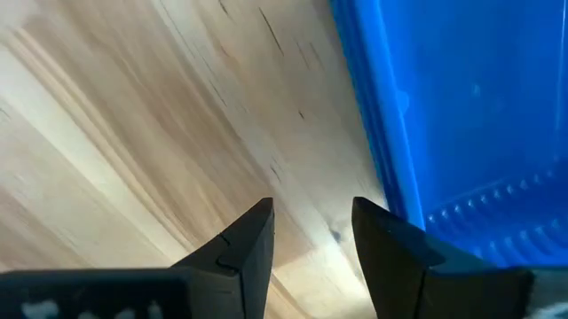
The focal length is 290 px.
What's the camera depth reading for point (47,96)? [mm] Answer in JSON.
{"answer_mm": 123}
What's the camera depth reading for point (317,167)? [mm] Answer in JSON.
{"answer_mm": 154}
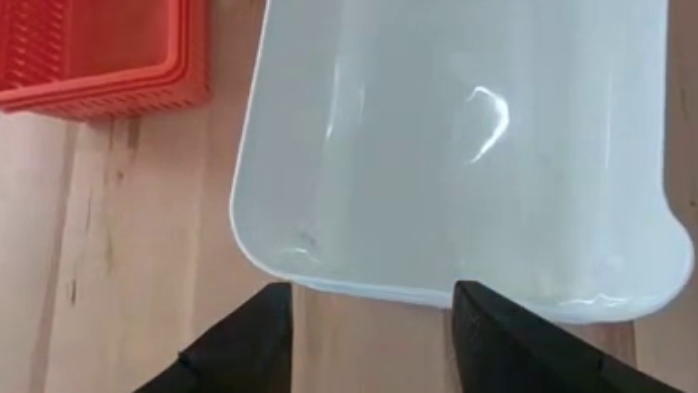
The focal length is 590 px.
What's the camera depth reading for point (496,191)? [mm] Answer in JSON.
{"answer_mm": 306}
What's the camera depth reading for point (424,337)? [mm] Answer in JSON.
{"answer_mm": 295}
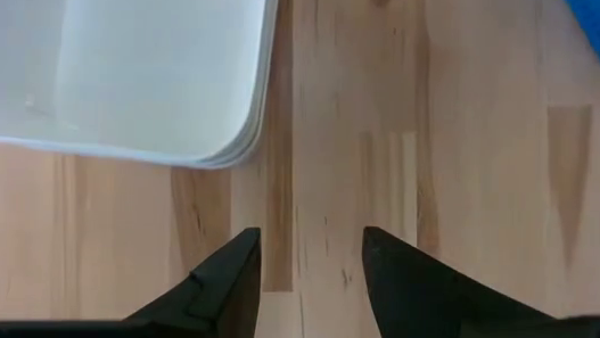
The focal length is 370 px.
What's the camera depth reading for point (328,206)? [mm] Answer in JSON.
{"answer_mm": 267}
What's the camera depth reading for point (331,22)? [mm] Answer in JSON.
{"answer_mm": 278}
